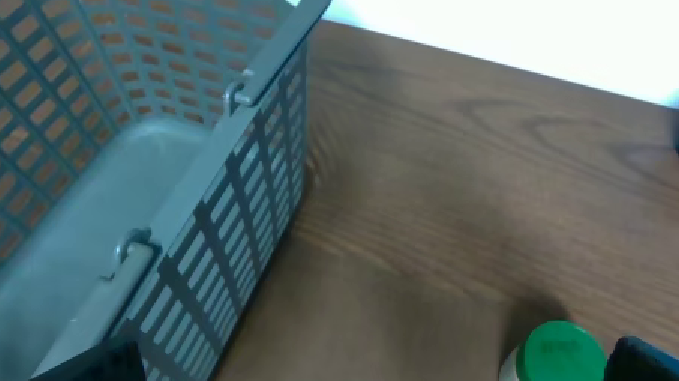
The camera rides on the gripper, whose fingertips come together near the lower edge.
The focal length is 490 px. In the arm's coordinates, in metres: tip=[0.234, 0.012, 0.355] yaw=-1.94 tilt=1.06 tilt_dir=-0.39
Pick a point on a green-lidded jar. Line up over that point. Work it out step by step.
Green-lidded jar: at (552, 371)
Going straight down, the gripper lands: below the image
Offset right in the image ≈ 0.152 m
Offset up in the image ≈ 0.070 m
Image right, in the arm's axes = (cos(yaw), sin(yaw)) = (cos(-1.94), sin(-1.94)) = (-0.361, -0.933)
Image up, in the arm's axes = (-sin(yaw), cos(yaw)) = (0.933, -0.361)
Move = offset right × image right + offset up × image up = 0.152 × (-0.361, -0.933) + 0.070 × (0.933, -0.361) = (0.010, -0.167) m
Target = tip + move = (0.234, 0.012) + (0.010, -0.167) = (0.244, -0.155) m
Distance to move = √(0.010² + (-0.167)²) = 0.167 m
Lined up already (within 0.02 m)? 0.167 ≥ 0.02, so no
